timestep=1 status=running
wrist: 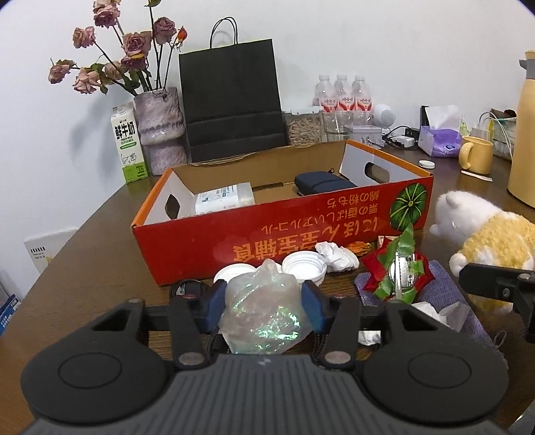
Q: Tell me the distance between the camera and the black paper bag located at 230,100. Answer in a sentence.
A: The black paper bag located at 230,100 lies at roughly 58.4 centimeters from the camera.
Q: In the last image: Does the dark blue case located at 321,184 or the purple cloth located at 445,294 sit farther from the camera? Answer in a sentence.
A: For the dark blue case located at 321,184 versus the purple cloth located at 445,294, the deeper object is the dark blue case.
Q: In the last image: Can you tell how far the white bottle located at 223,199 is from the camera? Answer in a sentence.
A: The white bottle located at 223,199 appears at a camera distance of 30.8 centimeters.
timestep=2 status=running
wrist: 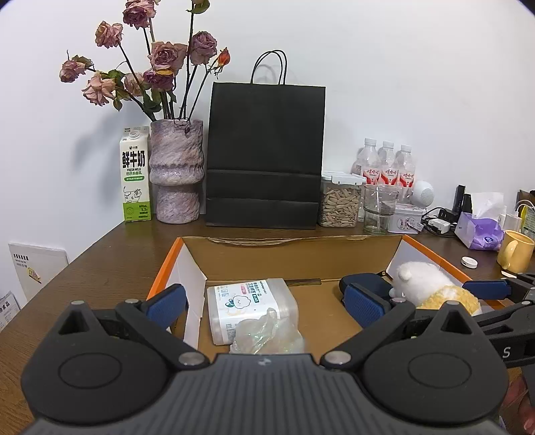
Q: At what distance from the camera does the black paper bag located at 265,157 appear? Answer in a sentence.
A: Relative to the camera, the black paper bag located at 265,157 sits at a depth of 52.6 centimeters.
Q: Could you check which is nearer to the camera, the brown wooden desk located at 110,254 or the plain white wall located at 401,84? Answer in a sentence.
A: From the camera's viewpoint, the closer of the brown wooden desk located at 110,254 and the plain white wall located at 401,84 is the brown wooden desk.
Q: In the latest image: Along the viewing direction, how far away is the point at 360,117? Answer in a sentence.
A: The camera is separated from the point at 360,117 by 60.4 centimeters.
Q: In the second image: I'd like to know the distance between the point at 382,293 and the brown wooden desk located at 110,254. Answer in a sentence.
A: The Euclidean distance from the point at 382,293 to the brown wooden desk located at 110,254 measures 44.1 centimeters.
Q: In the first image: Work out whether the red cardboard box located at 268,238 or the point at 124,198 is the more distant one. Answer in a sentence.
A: From the camera's viewpoint, the farther of the red cardboard box located at 268,238 and the point at 124,198 is the point at 124,198.
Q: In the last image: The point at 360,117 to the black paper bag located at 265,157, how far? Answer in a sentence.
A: Going straight from the point at 360,117 to the black paper bag located at 265,157 covers 30.9 centimeters.
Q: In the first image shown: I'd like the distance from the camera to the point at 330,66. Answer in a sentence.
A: The distance between the lens and the point at 330,66 is 64.9 centimeters.
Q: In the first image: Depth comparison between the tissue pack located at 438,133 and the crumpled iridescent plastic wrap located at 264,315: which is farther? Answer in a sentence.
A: Of the tissue pack located at 438,133 and the crumpled iridescent plastic wrap located at 264,315, the one sitting further away is the tissue pack.
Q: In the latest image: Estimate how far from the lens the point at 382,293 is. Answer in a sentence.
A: The camera depth at the point at 382,293 is 26.9 centimeters.
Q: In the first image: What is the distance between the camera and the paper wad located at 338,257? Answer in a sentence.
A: Seen from the camera, the paper wad located at 338,257 lies at a depth of 21.2 centimeters.
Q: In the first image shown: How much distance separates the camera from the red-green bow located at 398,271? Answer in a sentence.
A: In camera coordinates, the red-green bow located at 398,271 has a depth of 17.4 centimeters.
